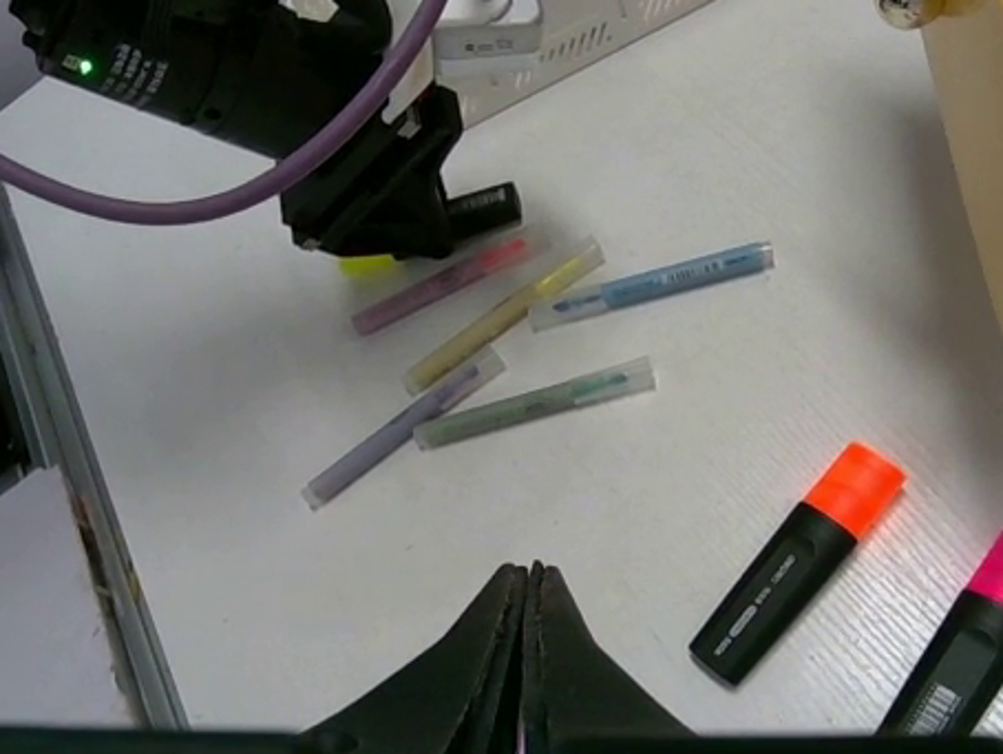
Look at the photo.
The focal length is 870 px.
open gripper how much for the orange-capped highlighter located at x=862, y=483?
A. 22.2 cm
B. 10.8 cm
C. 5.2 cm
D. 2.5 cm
D
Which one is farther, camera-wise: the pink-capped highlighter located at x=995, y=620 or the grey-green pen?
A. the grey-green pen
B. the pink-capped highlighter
A
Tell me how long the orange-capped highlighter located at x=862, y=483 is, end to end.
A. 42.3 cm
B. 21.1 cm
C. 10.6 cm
C
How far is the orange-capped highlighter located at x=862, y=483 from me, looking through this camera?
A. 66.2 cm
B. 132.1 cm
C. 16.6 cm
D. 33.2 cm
D
